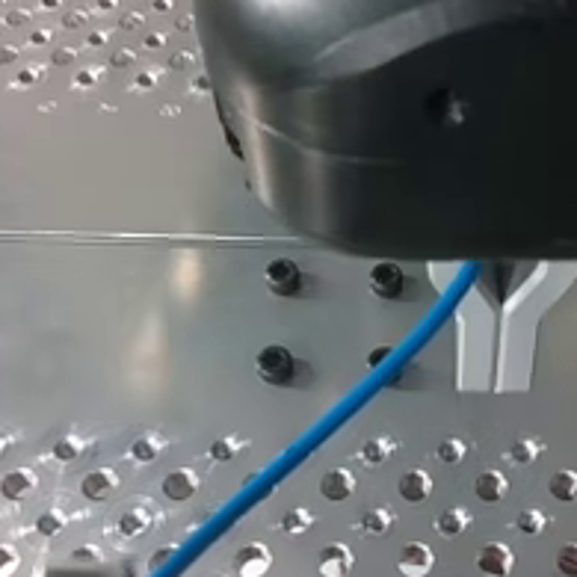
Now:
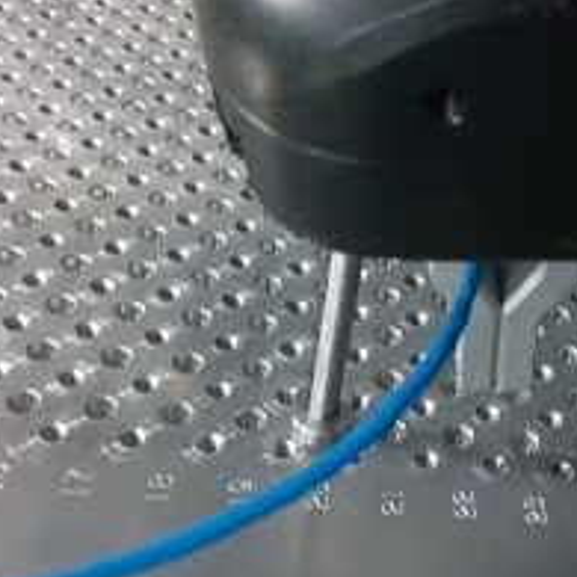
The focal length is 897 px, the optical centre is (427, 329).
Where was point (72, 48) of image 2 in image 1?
out of view
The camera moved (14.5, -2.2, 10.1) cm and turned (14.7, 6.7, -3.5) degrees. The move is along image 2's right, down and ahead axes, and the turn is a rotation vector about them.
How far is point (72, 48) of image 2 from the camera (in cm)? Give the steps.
In image 1: out of view, so can't triangulate
Depth by eye ≈ 38.7 cm
